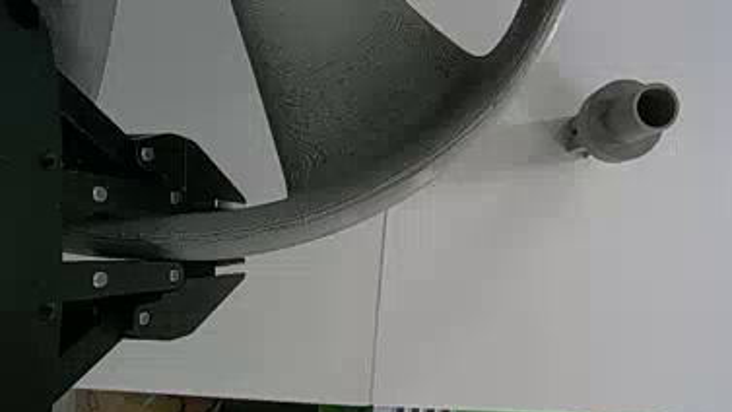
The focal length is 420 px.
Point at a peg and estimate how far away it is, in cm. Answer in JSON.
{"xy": [626, 121], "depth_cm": 32.8}
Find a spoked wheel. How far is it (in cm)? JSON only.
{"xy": [340, 107], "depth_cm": 14.7}
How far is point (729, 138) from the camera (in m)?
0.45
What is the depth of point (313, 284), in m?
0.41
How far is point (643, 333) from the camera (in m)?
0.44
